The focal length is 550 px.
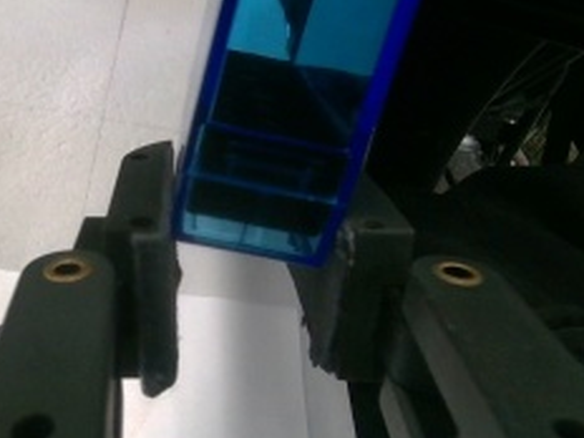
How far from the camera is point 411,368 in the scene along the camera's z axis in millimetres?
82

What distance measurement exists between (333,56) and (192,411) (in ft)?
0.448

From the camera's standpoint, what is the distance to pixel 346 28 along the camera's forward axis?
0.089 m

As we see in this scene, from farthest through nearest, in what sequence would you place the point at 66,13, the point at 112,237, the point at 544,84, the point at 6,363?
1. the point at 544,84
2. the point at 66,13
3. the point at 112,237
4. the point at 6,363

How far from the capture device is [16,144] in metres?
0.234

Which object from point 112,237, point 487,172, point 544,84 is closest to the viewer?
point 112,237

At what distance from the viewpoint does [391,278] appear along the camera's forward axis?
0.090m

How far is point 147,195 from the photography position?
9.1 cm

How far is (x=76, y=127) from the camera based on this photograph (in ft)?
0.837

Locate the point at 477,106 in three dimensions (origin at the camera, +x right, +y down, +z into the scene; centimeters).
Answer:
(13.6, -8.4, 44.6)

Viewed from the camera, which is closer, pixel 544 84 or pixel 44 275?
pixel 44 275

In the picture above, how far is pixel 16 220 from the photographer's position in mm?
209

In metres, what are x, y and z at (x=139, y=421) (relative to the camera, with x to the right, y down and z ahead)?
(-0.051, 0.068, 0.175)

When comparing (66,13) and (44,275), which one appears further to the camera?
(66,13)

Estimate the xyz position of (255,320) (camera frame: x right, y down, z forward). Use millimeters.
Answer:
(-15, 41, 217)

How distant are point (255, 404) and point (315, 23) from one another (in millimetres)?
144

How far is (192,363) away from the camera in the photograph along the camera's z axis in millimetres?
195

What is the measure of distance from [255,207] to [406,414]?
1.52 inches

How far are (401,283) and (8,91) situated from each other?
0.786ft

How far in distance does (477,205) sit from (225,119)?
27.3cm

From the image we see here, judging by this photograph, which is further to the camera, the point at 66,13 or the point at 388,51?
the point at 66,13

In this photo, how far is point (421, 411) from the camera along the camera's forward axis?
7.9 cm

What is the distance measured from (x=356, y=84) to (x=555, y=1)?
0.263 meters
